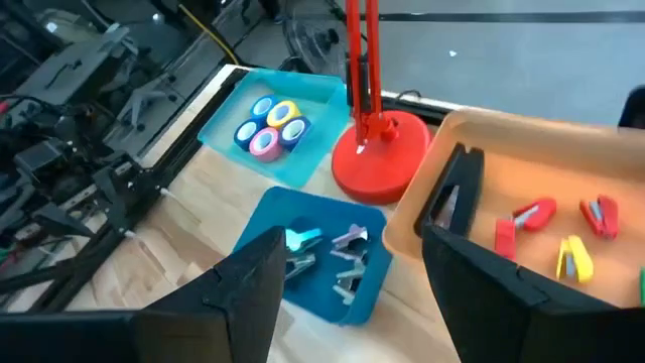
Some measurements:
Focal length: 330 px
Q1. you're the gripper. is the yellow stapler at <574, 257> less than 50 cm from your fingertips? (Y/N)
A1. Y

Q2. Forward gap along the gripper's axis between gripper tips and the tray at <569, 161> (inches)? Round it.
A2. 9 in more.

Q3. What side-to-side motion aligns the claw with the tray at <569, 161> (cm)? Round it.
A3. Just about 25 cm right.

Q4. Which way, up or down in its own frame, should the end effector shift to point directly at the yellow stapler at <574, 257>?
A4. Move the gripper down.

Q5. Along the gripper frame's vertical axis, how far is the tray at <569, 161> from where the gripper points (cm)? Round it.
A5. It's 5 cm down.

